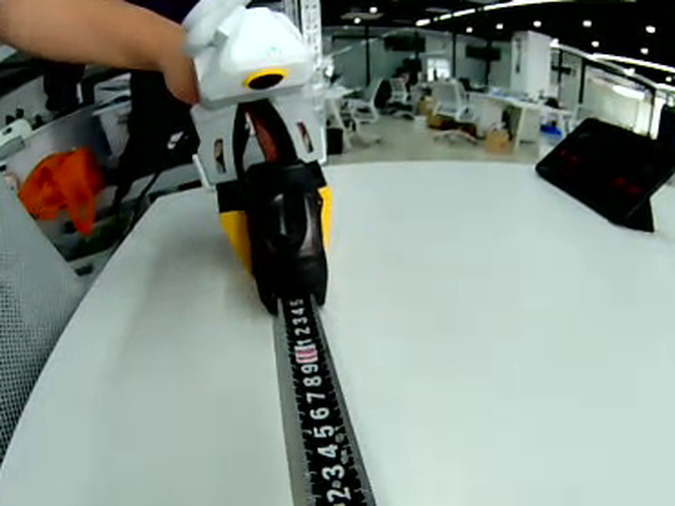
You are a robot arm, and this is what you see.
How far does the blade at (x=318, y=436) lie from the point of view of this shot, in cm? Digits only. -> 13.8
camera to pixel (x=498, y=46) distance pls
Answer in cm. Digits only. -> 482.0
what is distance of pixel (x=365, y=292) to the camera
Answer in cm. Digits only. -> 25.6
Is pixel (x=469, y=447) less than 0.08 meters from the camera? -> no
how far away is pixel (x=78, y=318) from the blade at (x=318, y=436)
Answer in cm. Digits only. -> 23.3
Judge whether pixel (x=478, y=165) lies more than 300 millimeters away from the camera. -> yes
